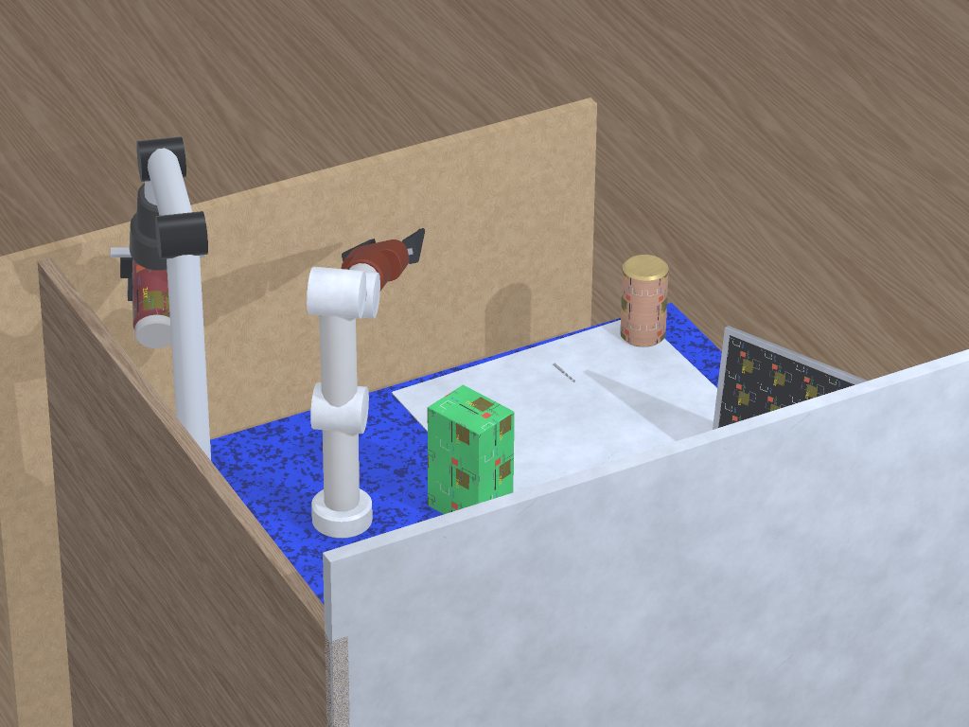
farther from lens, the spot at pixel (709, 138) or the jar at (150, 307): The spot at pixel (709, 138)
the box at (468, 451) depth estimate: 4.79 m
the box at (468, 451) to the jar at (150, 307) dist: 0.50 m
